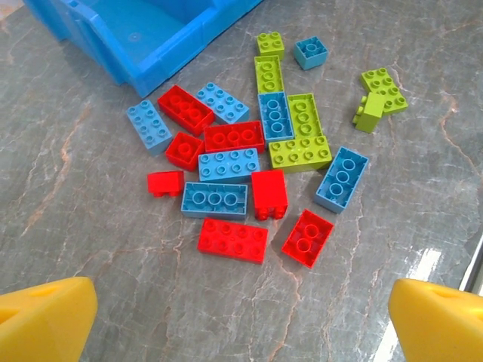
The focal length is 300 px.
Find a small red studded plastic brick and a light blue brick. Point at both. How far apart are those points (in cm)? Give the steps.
Small red studded plastic brick: at (227, 239), depth: about 28.3 cm
Light blue brick: at (334, 192), depth: about 30.5 cm
Gap in the image plane: about 11.8 cm
Depth gap = 30.5 - 28.3 = 2.2 cm
Straight-line distance = sqrt(gap in the image plane^2 + depth gap^2) = sqrt(11.8^2 + 2.2^2) = 12.0 cm
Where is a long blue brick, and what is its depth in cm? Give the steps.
Position in the image: (205, 200)
Edge pixels: (183, 199), (246, 202)
Size in pixels = sqrt((246 - 183)^2 + (202 - 199)^2) = 63 px
True size: about 6.4 cm
Distance = focal length * true size / size in pixels = 300 * 6.4 / 63 = 30.5 cm
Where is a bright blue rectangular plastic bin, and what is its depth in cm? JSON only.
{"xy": [143, 41], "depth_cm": 42.3}
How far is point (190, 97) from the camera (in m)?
0.354
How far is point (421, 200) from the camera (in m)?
0.310
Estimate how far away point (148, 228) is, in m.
0.310
